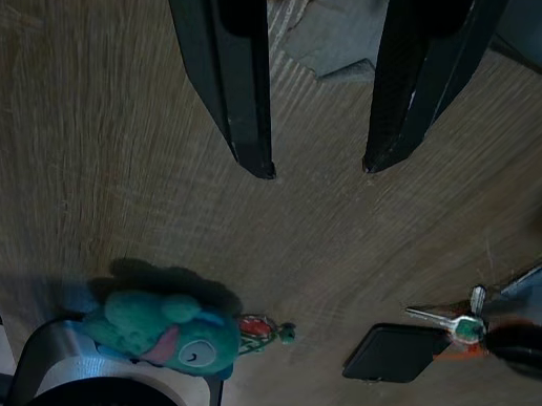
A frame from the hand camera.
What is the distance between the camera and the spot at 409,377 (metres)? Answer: 0.368 metres.
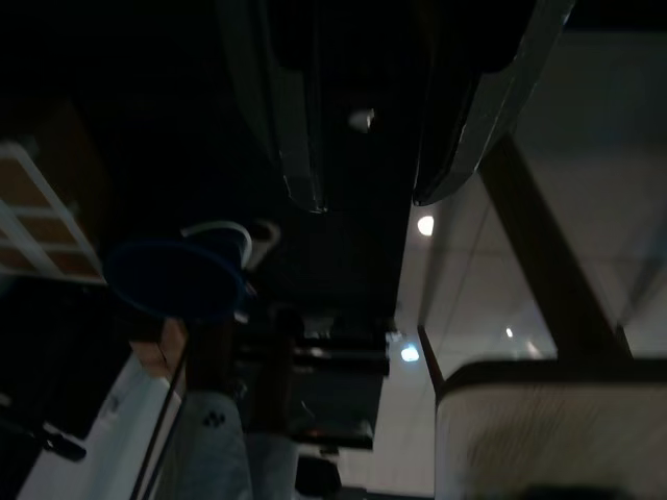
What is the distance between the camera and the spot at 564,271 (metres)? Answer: 0.365 metres.
